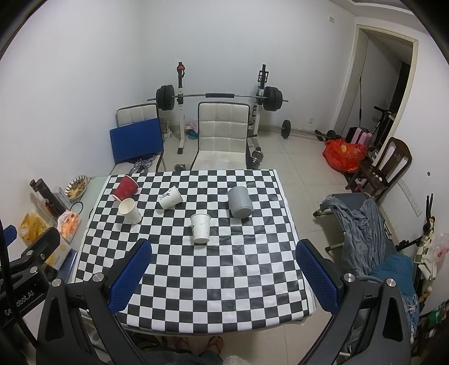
From the image, the width of the white paper cup at pixel [201, 231] is estimated at 6 cm.
Side to side, the width of the grey ribbed plastic cup at pixel [240, 202] is about 8 cm.
Physically, the white paper cup at pixel [201, 231] is about 11 cm in length.
The barbell rack is at a depth of 182 cm.
From the lens, the white paper cup at pixel [201, 231] is about 56 cm away.
The estimate for the length of the grey ribbed plastic cup at pixel [240, 202] is 12 cm.
